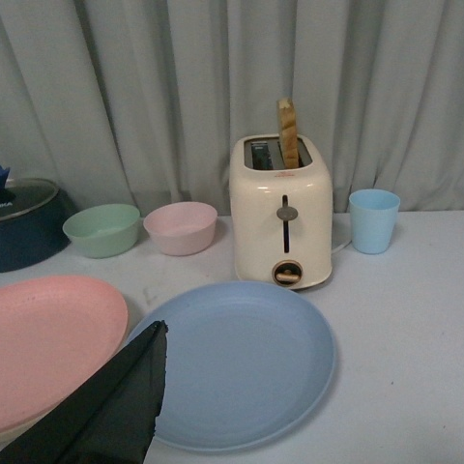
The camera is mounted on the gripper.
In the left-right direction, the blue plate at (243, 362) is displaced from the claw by 4.6cm to the left.
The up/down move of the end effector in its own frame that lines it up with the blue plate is 26.7cm down.
